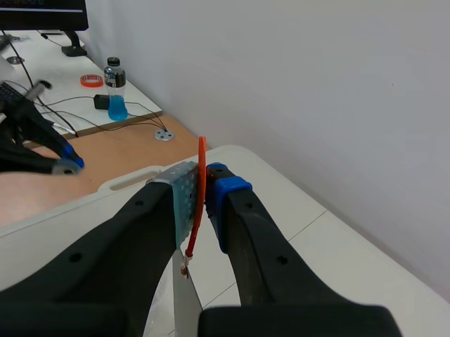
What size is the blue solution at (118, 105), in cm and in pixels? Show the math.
True size: about 9.0 cm
Edge pixels: (118, 95), (118, 120)
Apparent size = 120 - 95 = 25 px
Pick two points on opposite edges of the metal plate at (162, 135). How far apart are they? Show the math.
True size: about 7.4 cm
Edge pixels: (154, 134), (174, 135)
Apparent size = sqrt((174 - 154)^2 + (135 - 134)^2) = 20 px
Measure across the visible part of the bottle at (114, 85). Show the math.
True size: about 22.4 cm
Edge pixels: (113, 57), (117, 120)
Apparent size = sqrt((117 - 113)^2 + (120 - 57)^2) = 63 px
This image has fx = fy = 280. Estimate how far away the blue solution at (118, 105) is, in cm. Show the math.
Distance = focal length * true size / apparent size = 280 * 9.0 / 25 = 100.8 cm
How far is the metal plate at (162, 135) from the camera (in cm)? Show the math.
Distance = focal length * true size / apparent size = 280 * 7.4 / 20 = 103.6 cm
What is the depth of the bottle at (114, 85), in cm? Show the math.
Distance = focal length * true size / apparent size = 280 * 22.4 / 63 = 99.6 cm
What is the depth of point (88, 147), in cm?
89.2
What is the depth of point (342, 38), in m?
0.55
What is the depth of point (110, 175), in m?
0.82
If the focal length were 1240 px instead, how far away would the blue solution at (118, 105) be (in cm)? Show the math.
Distance = focal length * true size / apparent size = 1240 * 9.0 / 25 = 446.4 cm
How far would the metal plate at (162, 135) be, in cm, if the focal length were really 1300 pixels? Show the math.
Distance = focal length * true size / apparent size = 1300 * 7.4 / 20 = 481.0 cm
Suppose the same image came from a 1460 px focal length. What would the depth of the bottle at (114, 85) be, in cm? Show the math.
Distance = focal length * true size / apparent size = 1460 * 22.4 / 63 = 519.1 cm
